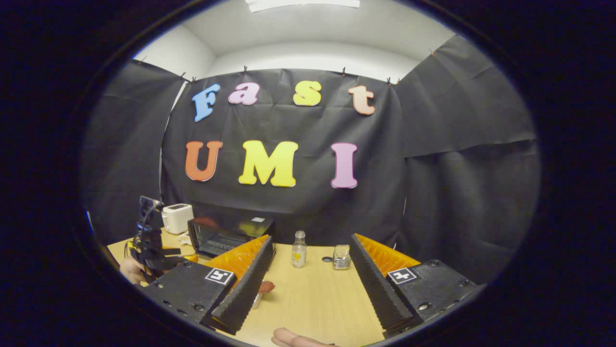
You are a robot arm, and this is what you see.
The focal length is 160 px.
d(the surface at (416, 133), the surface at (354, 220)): 77.2cm
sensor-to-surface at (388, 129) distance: 97.7cm
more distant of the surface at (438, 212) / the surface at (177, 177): the surface at (177, 177)
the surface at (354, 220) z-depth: 92.5cm
